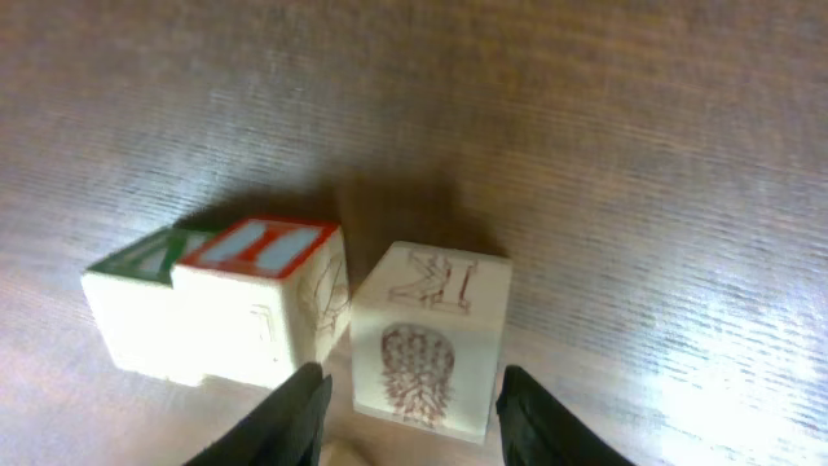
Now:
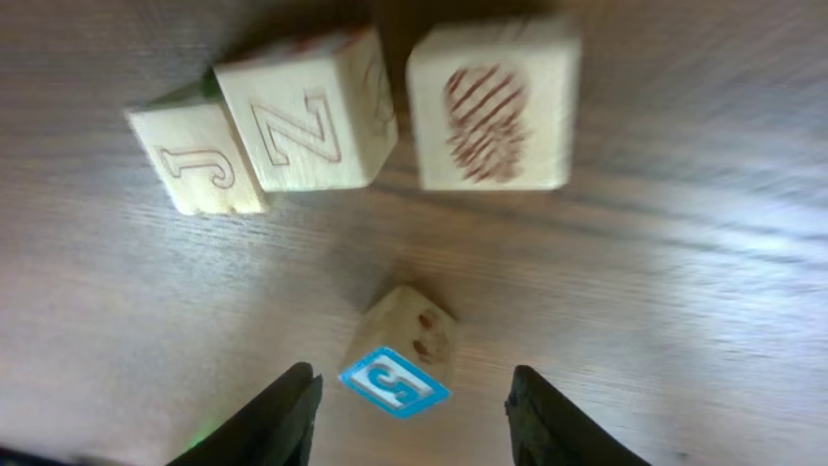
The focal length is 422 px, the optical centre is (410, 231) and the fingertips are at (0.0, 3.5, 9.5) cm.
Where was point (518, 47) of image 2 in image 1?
[448, 323]
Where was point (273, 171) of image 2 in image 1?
[214, 359]
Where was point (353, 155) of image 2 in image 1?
[291, 364]
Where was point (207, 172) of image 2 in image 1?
[150, 343]
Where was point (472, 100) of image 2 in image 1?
[406, 349]
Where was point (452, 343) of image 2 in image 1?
out of view
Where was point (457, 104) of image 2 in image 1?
[393, 348]
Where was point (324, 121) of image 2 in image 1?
[266, 331]
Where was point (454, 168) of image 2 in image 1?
[384, 396]
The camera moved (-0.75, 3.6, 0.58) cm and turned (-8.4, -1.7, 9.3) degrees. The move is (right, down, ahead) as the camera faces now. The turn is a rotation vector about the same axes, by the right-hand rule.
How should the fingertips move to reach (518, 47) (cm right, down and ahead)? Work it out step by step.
In image 1: (448, 323)
Lens distortion: small
Corrected for the turn = (448, 323) rotated by (8.4, 1.7, -9.3) degrees = (469, 252)
Disparity in y = 252 - 47 = 205 px
Pixels from centre = 252 - 231 = 21 px
Depth = (focal length · move down - pixels from centre · move ahead) / disparity = (422 · 3.6 - 21 · 0.58) / 205 = (1519.2 - 12.18) / 205 = 1507.02 / 205 = 7.4 cm
Right of the camera = (x - centre x) · depth / focal length = (518 - 410) · 7.4 / 422 = 1.9 cm
Down from the camera = (y - centre y) · depth / focal length = (47 - 231) · 7.4 / 422 = -3.2 cm
From the fingertips = (right, down, depth) - fingertips = (1.9, -3.2, 7.4) - (0.0, 3.5, 9.5) = (1.9, -6.7, -2.1) cm
Between the fingers? no
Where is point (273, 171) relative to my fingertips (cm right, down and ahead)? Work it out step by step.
In image 1: (214, 359)
Lens distortion: small
Corrected for the turn = (214, 359) rotated by (8.4, 1.7, -9.3) degrees = (253, 320)
Disparity in y = 320 - 171 = 149 px
Pixels from centre = 320 - 231 = 89 px
Depth = (focal length · move down - pixels from centre · move ahead) / disparity = (422 · 3.6 - 89 · 0.58) / 149 = (1519.2 - 51.62) / 149 = 1467.58 / 149 = 9.8 cm
Right of the camera = (x - centre x) · depth / focal length = (273 - 410) · 9.8 / 422 = -3.2 cm
Down from the camera = (y - centre y) · depth / focal length = (171 - 231) · 9.8 / 422 = -1.4 cm
From the fingertips = (right, down, depth) - fingertips = (-3.2, -1.4, 9.8) - (0.0, 3.5, 9.5) = (-3.2, -4.9, 0.3) cm
Between the fingers? no
